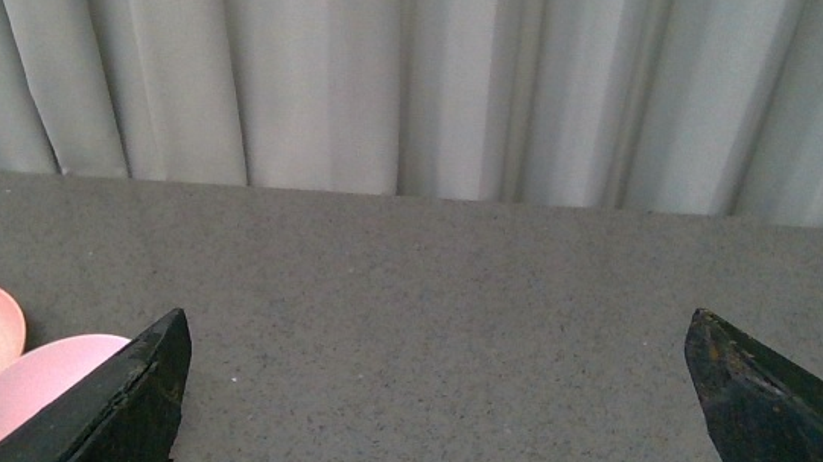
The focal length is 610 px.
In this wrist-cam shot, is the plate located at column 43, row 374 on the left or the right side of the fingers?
Left
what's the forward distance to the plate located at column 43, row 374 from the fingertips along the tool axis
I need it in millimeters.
218 mm
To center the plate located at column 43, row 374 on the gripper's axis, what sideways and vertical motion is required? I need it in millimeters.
239 mm to the left, 250 mm down
